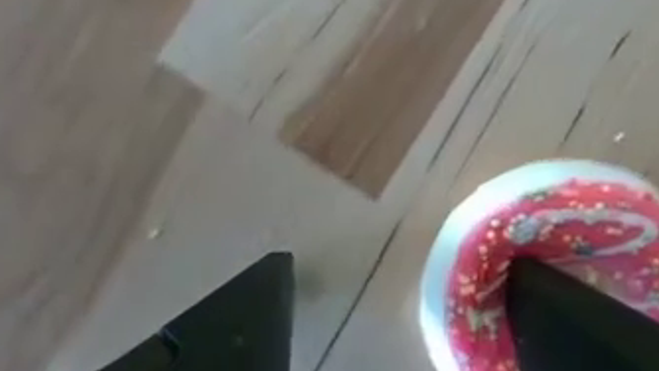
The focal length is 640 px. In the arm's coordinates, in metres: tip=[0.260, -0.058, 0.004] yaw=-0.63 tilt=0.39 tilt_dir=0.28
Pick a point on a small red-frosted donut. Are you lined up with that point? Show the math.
Small red-frosted donut: at (586, 261)
Spot straight below the gripper: (415, 289)
Error right in the image ≈ 0.025 m
Error up in the image ≈ 0.006 m
Image right, in the arm's axes = (cos(yaw), sin(yaw)) = (cos(-0.63), sin(-0.63)) = (0.808, -0.589)
Image up, in the arm's axes = (-sin(yaw), cos(yaw)) = (0.589, 0.808)
Move = error right × image right + error up × image up = 0.025 × (0.808, -0.589) + 0.006 × (0.589, 0.808) = (0.024, -0.010) m
Goal = tip + move = (0.260, -0.058) + (0.024, -0.010) = (0.284, -0.068) m
Distance to move = √(0.024² + (-0.010)²) = 0.026 m
Lined up (within 0.02 m)? 0.026 ≥ 0.02, so no
